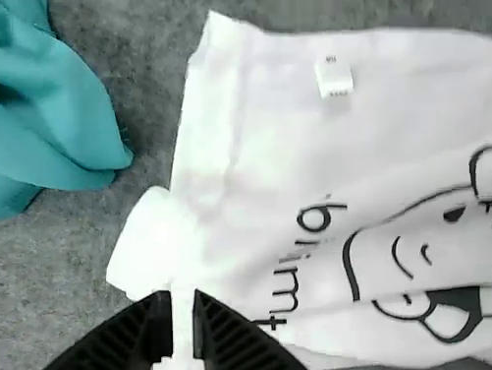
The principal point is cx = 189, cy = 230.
- Can you work out the 3D position of the small sewn label relative to the camera? Please use x right, y down, z forward and give the numbers in cm.
= [6.7, -7.1, 20.8]
